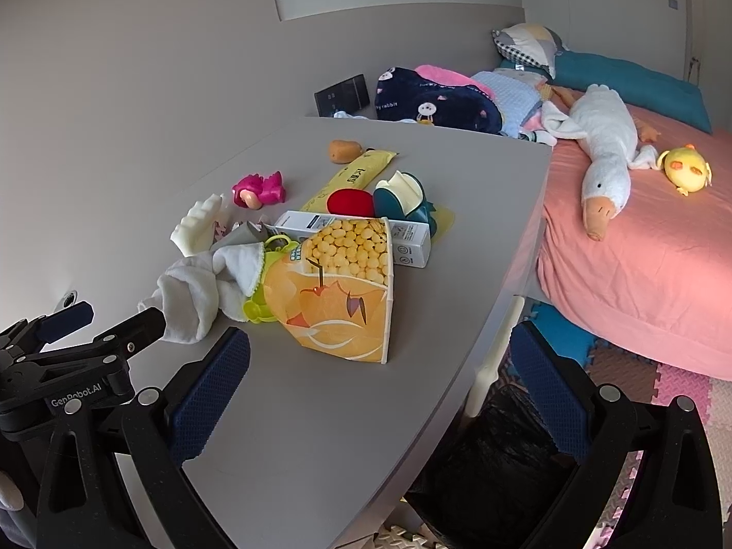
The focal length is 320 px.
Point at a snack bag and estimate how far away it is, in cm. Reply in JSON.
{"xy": [328, 291], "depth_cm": 20.5}
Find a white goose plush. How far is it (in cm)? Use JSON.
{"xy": [600, 123], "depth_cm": 79.2}
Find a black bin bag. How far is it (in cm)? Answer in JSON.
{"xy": [489, 483], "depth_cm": 59.3}
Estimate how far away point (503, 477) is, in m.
0.598
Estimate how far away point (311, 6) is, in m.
0.540
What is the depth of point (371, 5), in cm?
67.9
